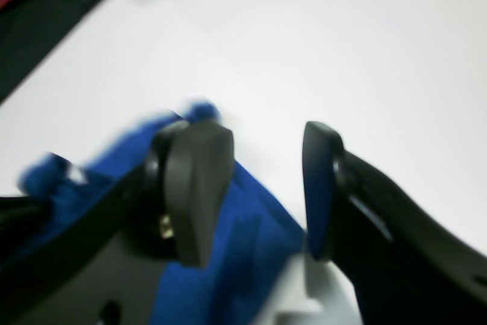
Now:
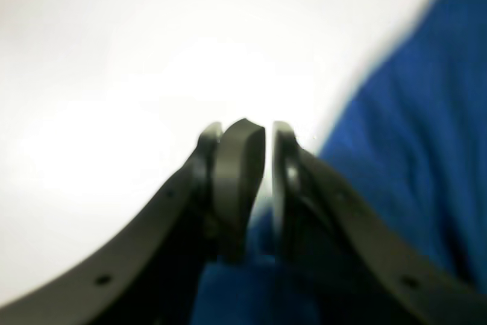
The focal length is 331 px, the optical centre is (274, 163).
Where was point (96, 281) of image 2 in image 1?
on the gripper
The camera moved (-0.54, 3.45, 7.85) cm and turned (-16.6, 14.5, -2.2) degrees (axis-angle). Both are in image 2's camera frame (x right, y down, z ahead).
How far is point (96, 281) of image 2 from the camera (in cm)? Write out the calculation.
Same point in image 1: it moves with the camera, so can't triangulate
Estimated depth ≈ 5.6 cm
